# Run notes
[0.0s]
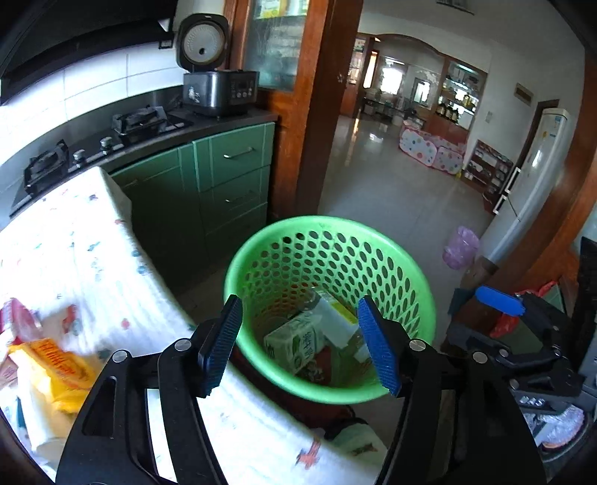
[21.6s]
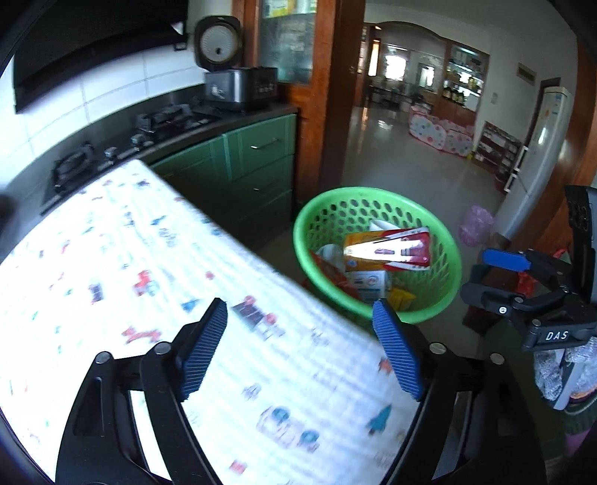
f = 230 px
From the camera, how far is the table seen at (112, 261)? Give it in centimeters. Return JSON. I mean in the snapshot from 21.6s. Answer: {"answer_cm": 24.0}
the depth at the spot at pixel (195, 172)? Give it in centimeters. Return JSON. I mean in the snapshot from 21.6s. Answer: {"answer_cm": 71.6}
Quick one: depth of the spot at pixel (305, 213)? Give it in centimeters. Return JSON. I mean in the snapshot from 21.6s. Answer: {"answer_cm": 34.7}
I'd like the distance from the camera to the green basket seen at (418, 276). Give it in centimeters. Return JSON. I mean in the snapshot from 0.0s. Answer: {"answer_cm": 29.9}
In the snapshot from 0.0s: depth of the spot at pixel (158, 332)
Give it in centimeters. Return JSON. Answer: {"answer_cm": 17.4}
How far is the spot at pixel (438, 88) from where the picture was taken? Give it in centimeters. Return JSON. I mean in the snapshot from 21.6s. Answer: {"answer_cm": 315.3}
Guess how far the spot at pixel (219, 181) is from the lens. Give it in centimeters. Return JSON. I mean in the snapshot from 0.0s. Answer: {"answer_cm": 84.4}
